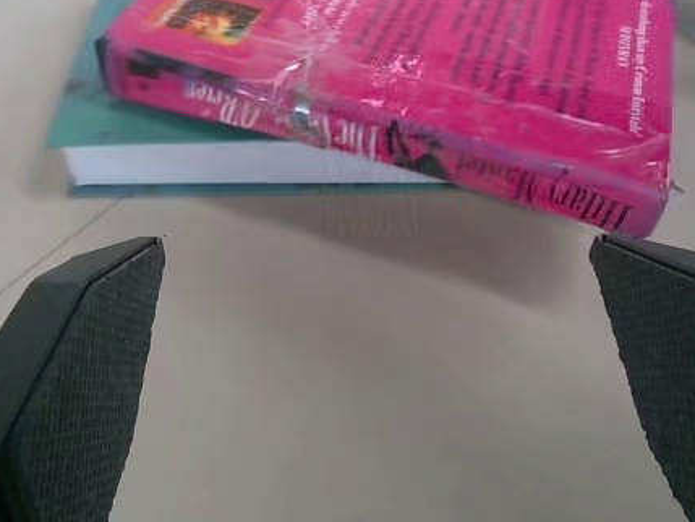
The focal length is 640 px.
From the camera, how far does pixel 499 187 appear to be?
0.761 ft

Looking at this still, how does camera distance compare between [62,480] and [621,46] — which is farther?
[621,46]

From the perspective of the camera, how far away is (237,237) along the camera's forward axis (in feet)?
0.846

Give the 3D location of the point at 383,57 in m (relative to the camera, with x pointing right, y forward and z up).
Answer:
(0.014, 0.252, 0.082)

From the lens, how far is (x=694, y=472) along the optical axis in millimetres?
78

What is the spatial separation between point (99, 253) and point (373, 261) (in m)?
0.168

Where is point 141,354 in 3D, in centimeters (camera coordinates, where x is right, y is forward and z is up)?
(-2.9, 9.0, -1.3)

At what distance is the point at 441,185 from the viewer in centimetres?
28.1

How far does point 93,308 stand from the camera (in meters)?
0.073

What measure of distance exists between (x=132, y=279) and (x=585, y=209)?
0.595 ft

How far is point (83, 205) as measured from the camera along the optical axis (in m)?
0.264

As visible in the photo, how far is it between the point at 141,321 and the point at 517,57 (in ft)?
0.700

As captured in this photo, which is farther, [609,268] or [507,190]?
[507,190]

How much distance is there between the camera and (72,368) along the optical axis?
6.7cm

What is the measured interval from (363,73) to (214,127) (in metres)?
0.068

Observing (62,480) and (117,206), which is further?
(117,206)

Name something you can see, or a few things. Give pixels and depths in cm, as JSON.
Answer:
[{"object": "thinner teal book", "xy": [83, 114], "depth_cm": 27.0}]

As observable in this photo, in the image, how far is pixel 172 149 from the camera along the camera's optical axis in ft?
0.854
